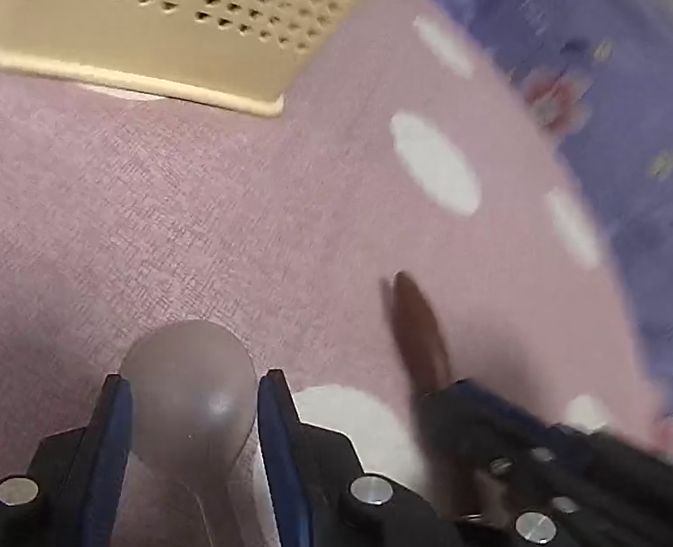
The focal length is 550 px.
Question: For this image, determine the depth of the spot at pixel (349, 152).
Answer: 255 millimetres

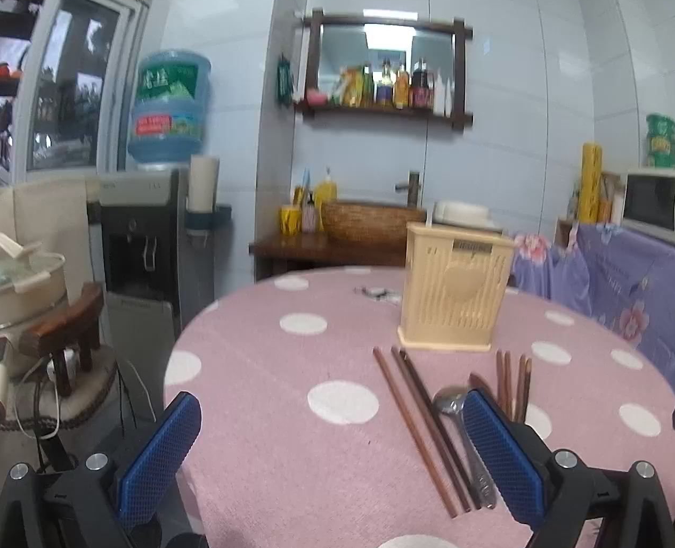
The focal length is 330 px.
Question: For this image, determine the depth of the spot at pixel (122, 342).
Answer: 978 millimetres

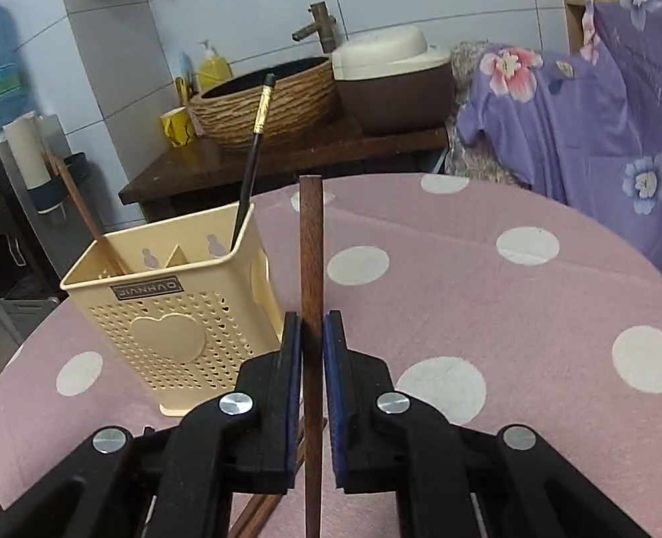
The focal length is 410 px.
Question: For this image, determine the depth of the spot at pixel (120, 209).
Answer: 1038 millimetres

